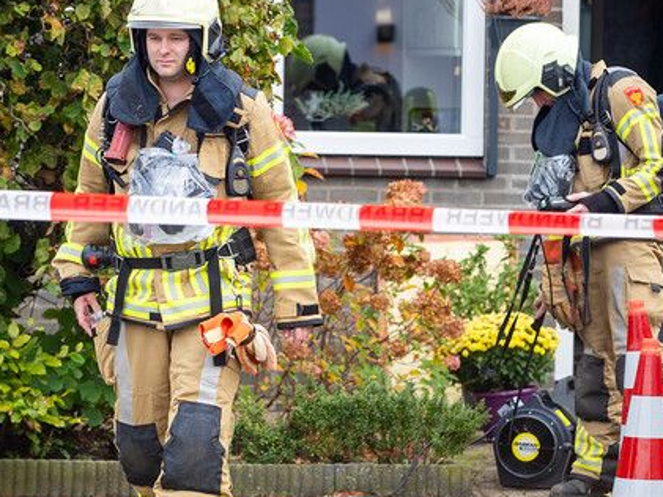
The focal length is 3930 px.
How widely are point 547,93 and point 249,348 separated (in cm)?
451

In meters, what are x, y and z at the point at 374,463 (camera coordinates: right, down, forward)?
(0.19, 0.94, 17.16)

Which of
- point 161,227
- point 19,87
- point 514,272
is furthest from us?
point 514,272

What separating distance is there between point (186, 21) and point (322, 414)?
5.24 metres

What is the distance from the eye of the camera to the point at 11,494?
1647 cm

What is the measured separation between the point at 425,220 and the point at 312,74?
10152 mm

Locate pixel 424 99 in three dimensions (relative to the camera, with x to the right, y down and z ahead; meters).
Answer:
(0.56, -0.89, 23.61)

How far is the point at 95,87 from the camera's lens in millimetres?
16089

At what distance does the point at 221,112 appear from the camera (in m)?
12.3

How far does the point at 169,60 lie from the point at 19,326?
4.67 metres

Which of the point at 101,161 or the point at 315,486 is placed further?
the point at 315,486

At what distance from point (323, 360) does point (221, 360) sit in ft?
19.2

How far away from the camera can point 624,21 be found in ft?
81.0

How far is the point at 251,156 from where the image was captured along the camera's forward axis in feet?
41.0

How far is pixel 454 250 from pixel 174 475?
10372 millimetres

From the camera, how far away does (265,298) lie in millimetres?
18083

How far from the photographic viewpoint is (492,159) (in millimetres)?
22908

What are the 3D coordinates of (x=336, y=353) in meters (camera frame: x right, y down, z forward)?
(0.02, 0.49, 18.54)

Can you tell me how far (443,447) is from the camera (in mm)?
17248

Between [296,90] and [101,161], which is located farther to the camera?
[296,90]

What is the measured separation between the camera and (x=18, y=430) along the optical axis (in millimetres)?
16753

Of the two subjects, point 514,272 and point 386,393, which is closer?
point 386,393

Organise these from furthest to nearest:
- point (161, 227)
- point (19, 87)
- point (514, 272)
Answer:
point (514, 272) → point (19, 87) → point (161, 227)
